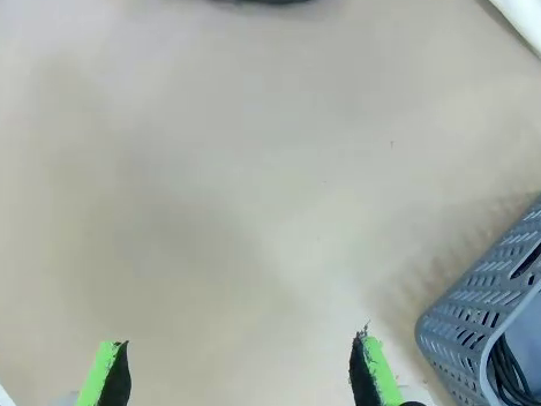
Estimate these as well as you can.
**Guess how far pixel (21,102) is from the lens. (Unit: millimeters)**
~320 mm

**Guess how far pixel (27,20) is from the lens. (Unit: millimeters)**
~331 mm

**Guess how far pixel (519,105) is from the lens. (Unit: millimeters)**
~340 mm

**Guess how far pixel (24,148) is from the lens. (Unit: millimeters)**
~315 mm

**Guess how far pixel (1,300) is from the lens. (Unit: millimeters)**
~297 mm

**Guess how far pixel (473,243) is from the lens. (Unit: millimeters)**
~321 mm

